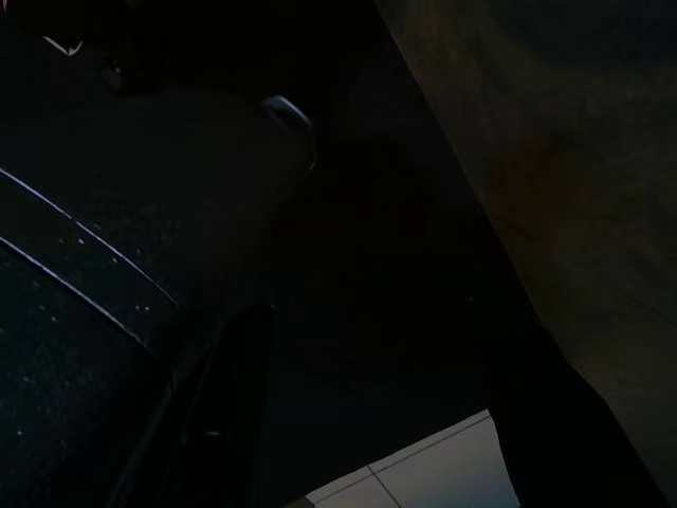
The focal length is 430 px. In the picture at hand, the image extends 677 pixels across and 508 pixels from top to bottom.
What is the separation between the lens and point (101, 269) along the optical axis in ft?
0.287

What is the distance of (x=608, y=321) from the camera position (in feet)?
0.980

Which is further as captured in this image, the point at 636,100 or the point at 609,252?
the point at 609,252

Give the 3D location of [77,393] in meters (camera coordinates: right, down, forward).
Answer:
(-0.045, 0.025, 0.073)

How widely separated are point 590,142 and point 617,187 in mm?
25

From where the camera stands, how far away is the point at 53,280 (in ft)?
0.257

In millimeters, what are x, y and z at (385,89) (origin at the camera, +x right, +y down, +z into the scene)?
(61, -207, 555)

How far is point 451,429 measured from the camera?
0.735 metres

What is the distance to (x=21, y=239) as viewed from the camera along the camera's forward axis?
79 mm

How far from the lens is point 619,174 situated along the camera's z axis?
19.4 centimetres

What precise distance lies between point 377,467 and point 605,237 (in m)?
0.691

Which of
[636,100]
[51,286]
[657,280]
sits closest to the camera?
[51,286]

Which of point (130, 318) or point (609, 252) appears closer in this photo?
point (130, 318)

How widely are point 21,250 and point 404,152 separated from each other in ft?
1.753

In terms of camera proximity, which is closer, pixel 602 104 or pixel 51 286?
pixel 51 286

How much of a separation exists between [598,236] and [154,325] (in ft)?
0.810

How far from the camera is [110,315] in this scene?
81 millimetres

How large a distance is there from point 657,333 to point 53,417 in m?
0.286

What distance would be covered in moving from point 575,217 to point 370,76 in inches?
14.47

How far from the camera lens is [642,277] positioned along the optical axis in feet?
0.741

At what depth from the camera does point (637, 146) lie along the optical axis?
169 mm

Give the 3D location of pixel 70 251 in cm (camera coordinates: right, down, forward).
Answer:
(-5.3, 0.1, 8.5)

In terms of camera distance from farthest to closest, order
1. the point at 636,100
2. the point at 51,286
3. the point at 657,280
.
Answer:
the point at 657,280 > the point at 636,100 > the point at 51,286
